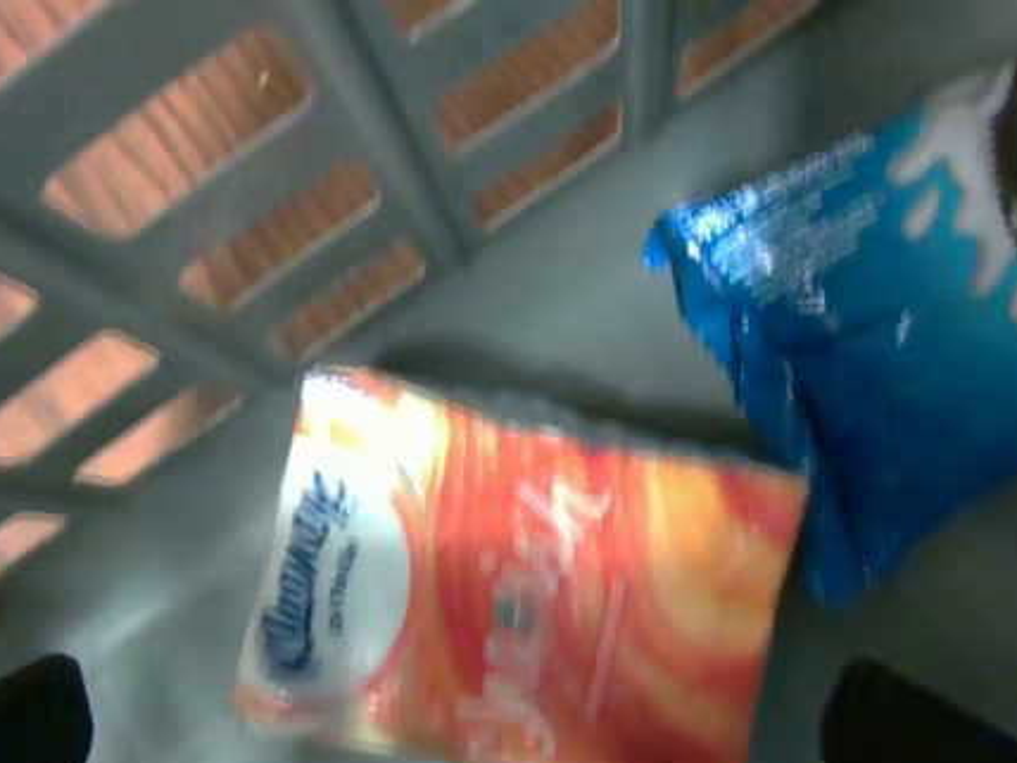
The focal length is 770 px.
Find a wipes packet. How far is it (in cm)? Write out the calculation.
Pixel: (509, 621)
Endpoints: (273, 545), (762, 658)
Apparent span = sqrt((762 - 273)^2 + (658 - 545)^2) = 502 px
True span: about 6.7 cm
Distance = focal length * true span / apparent span = 770 * 6.7 / 502 = 10.3 cm
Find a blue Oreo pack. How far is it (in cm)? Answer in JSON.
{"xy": [944, 284], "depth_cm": 10.3}
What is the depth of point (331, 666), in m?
0.106
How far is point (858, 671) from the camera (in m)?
0.088
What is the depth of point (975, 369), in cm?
10.4
